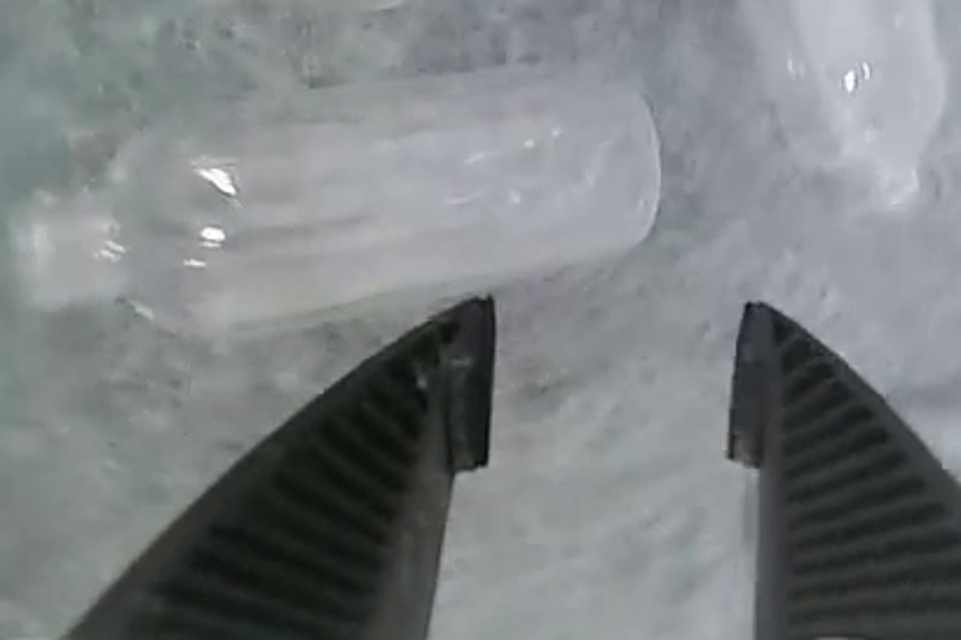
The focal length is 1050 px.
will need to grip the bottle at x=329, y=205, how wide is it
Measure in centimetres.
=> 4.6cm, roughly.
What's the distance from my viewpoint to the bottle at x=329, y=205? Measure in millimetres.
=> About 213mm from the camera.
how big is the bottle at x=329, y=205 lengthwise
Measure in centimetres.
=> 13.5cm end to end.
